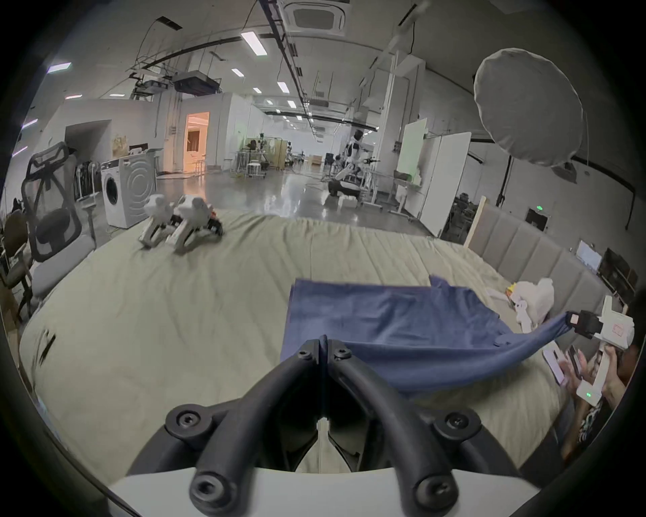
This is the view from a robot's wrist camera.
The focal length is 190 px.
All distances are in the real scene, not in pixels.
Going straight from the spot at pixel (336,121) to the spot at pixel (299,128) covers 1.4 meters.
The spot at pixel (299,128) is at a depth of 6.1 meters.
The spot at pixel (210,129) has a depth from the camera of 5.0 meters.
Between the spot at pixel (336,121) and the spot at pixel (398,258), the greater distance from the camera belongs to the spot at pixel (336,121).
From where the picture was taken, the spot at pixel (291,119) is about 6.0 meters away.
